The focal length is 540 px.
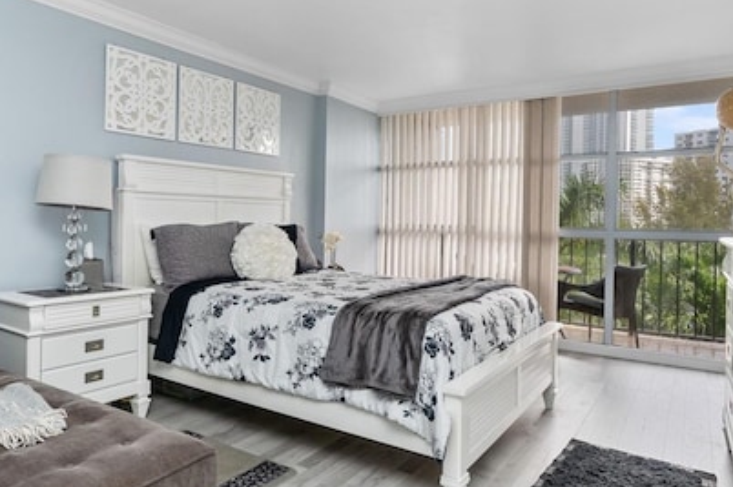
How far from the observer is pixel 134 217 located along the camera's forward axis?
3.43m

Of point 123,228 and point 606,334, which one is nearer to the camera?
point 123,228

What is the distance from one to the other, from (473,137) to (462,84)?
61 centimetres

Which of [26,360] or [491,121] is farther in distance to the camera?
[491,121]

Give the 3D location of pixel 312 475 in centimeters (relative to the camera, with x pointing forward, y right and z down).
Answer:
(256, -26, 108)

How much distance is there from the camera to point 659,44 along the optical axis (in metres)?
4.15

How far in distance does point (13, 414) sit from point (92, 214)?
1.97m

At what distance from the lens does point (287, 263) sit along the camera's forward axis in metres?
3.72

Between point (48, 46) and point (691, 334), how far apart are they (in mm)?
5361

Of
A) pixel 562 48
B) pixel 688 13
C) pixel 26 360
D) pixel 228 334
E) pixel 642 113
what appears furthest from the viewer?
pixel 642 113

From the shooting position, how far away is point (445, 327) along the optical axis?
2406 mm

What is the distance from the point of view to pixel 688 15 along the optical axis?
3.59 meters

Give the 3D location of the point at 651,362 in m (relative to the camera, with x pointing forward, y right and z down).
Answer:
(4.99, 2.40, 1.00)

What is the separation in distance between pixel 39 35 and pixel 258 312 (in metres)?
2.05

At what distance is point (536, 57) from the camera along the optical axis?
174 inches

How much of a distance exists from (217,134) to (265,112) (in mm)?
607

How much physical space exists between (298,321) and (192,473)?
124 cm

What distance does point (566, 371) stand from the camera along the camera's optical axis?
15.2 ft

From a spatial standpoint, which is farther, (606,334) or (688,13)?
(606,334)

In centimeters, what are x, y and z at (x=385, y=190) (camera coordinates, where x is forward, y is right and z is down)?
(620, 19, -61)

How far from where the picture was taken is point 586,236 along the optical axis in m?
5.34

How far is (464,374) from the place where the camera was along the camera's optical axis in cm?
240

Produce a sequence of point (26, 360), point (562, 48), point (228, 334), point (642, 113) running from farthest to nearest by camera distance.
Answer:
1. point (642, 113)
2. point (562, 48)
3. point (228, 334)
4. point (26, 360)
